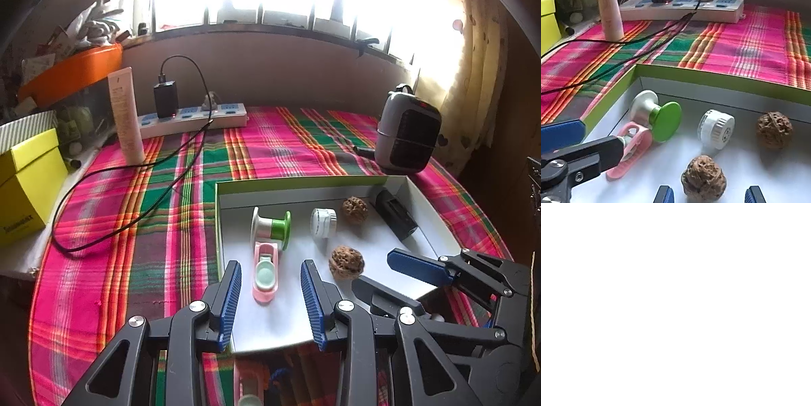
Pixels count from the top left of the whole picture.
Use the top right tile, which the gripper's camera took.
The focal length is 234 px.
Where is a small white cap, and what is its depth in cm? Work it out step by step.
Location: (715, 128)
Endpoints: (707, 145), (722, 113)
Size in the image = sqrt((722 - 707)^2 + (145 - 113)^2) = 35 px
True size ≈ 2.6 cm
Depth = focal length * true size / size in the image = 234 * 2.6 / 35 = 17.4 cm
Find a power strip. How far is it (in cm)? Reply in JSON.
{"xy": [682, 8], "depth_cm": 36.6}
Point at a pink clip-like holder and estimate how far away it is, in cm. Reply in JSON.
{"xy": [629, 153], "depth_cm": 17.5}
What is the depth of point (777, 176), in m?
0.165
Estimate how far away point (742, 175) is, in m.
0.167
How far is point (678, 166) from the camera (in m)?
0.175
